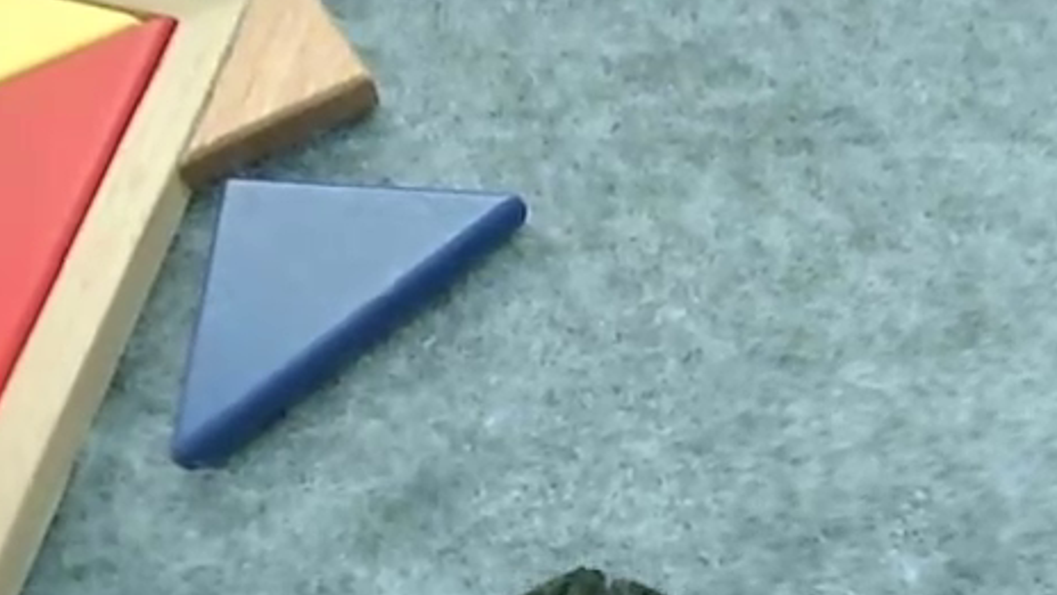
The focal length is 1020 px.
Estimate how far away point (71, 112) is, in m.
0.165
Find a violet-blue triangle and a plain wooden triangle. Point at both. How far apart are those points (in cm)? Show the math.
Violet-blue triangle: at (310, 295), depth ≈ 15.7 cm
Plain wooden triangle: at (281, 76), depth ≈ 17.0 cm
Offset across the image ≈ 3.9 cm
Depth offset = 17.0 − 15.7 = 1.3 cm
Straight-line distance = √(offset across the image² + depth offset²) = √(3.9² + 1.3²) = 4.1 cm
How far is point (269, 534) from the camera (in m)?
0.154
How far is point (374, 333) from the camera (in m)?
0.160
